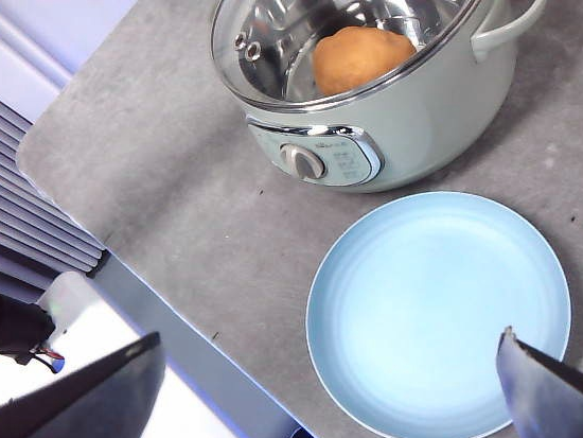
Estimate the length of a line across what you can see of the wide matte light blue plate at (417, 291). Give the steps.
Actual span ≈ 19.9 cm
Edge pixels: (353, 418), (517, 214)
Span in the image = √((517 - 353)² + (418 - 214)²) = 262 px
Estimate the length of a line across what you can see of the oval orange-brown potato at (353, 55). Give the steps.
Actual span ≈ 7.6 cm
Edge pixels: (315, 75), (397, 33)
Span in the image = √((397 - 315)² + (75 - 33)²) = 92 px
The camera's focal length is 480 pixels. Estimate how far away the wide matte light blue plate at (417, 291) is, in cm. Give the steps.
Distance from the camera = focal length × actual span / span in the image = 480 × 19.9 / 262 = 36.5 cm
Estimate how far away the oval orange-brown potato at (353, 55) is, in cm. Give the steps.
Distance from the camera = focal length × actual span / span in the image = 480 × 7.6 / 92 = 39.7 cm
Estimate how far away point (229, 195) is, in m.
0.53
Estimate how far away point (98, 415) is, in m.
0.10
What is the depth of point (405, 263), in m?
0.41
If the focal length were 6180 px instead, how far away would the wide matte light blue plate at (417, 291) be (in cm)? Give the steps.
Distance from the camera = focal length × actual span / span in the image = 6180 × 19.9 / 262 = 469.4 cm
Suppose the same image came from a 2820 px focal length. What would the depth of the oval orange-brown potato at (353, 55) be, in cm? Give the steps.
Distance from the camera = focal length × actual span / span in the image = 2820 × 7.6 / 92 = 233.0 cm
